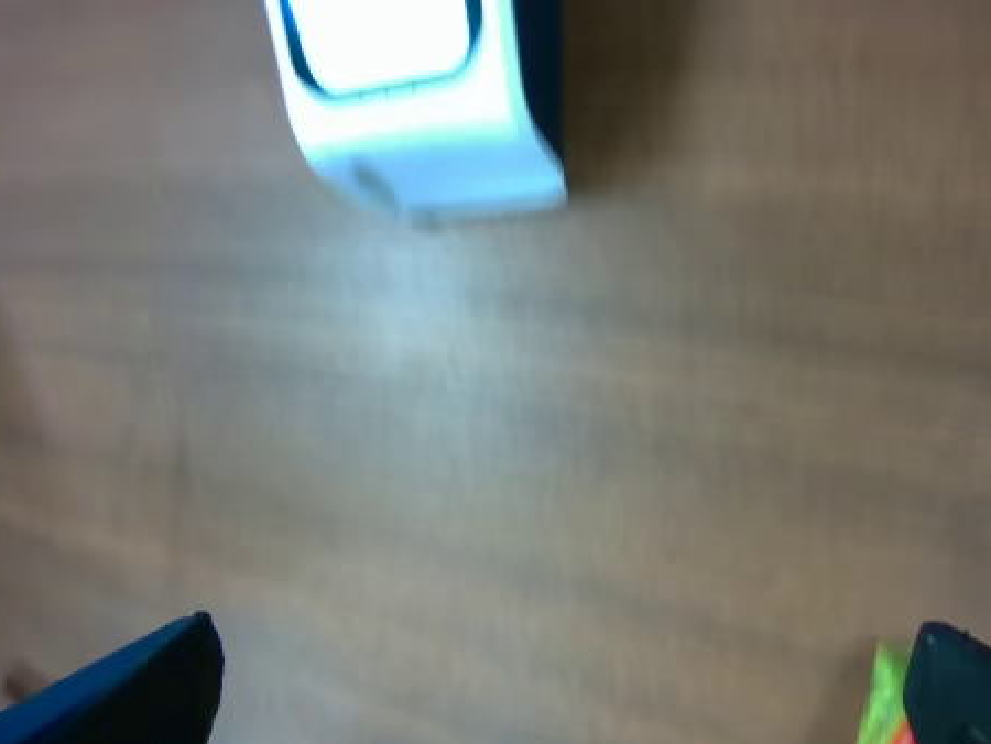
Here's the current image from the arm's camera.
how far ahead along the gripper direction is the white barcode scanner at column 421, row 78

Around 6.7 inches to go.

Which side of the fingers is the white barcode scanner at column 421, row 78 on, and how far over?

Approximately 1.8 inches left.

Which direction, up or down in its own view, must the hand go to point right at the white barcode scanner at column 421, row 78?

Up, in the camera frame.

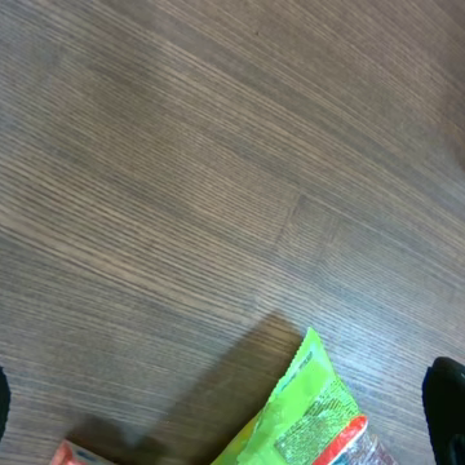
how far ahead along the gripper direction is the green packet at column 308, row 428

Around 4.2 inches to go.

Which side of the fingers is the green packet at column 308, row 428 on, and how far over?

Approximately 2.2 inches right.

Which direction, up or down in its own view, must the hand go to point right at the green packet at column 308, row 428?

Down, in the camera frame.

